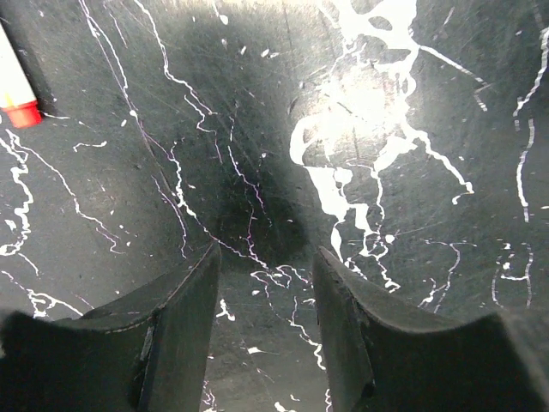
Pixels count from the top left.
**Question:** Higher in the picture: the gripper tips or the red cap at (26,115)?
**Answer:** the red cap at (26,115)

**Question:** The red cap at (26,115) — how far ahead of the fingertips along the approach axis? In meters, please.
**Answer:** 0.016 m

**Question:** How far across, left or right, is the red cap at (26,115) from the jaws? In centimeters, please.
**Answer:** 8.2 cm to the left

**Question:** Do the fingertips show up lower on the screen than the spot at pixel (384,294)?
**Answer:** no

